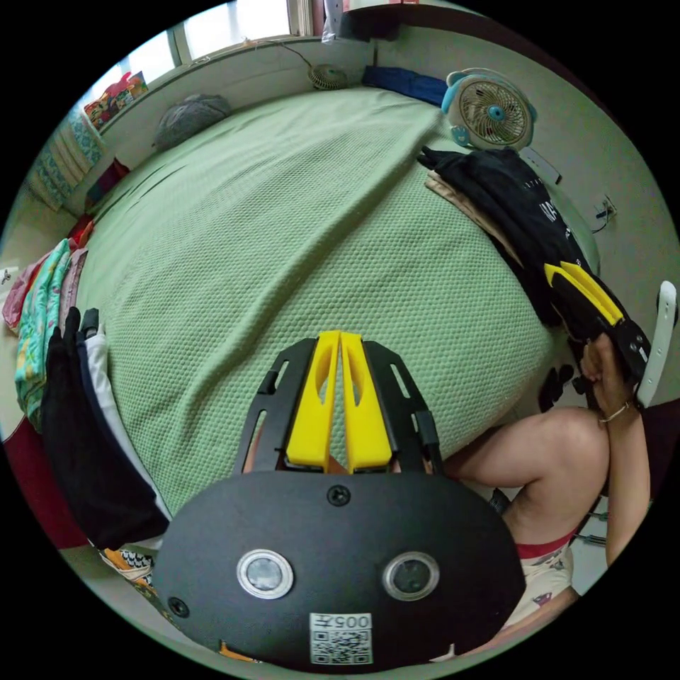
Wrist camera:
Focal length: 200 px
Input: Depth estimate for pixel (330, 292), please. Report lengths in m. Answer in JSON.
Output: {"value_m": 0.220}
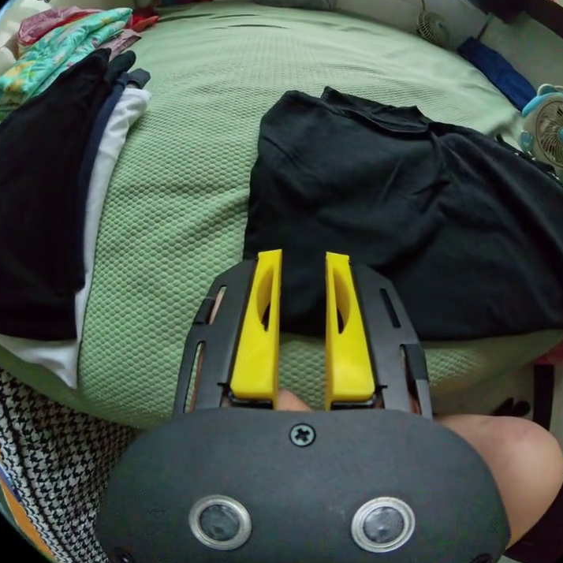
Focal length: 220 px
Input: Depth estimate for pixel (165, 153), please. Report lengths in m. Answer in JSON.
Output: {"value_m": 0.217}
